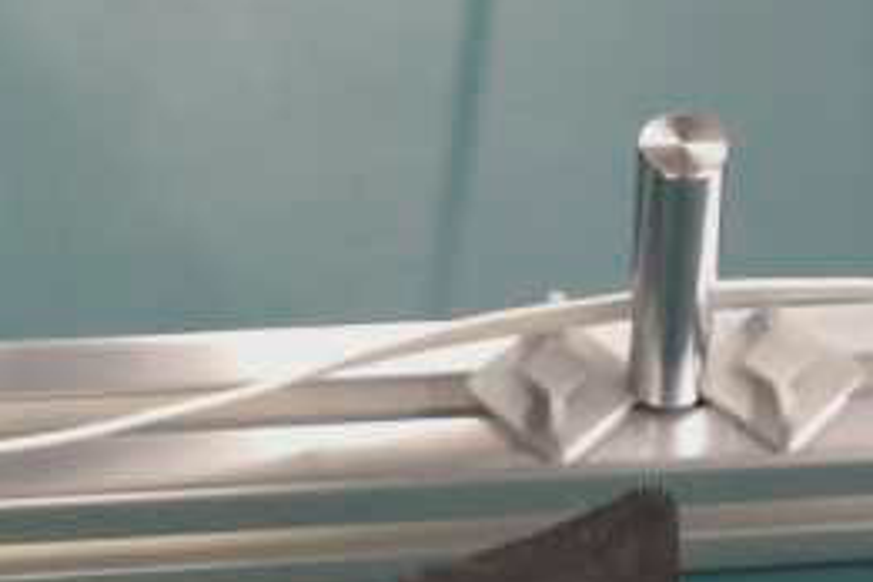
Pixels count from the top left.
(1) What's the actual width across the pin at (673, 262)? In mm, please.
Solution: 12 mm
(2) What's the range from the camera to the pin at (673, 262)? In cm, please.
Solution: 29.3 cm
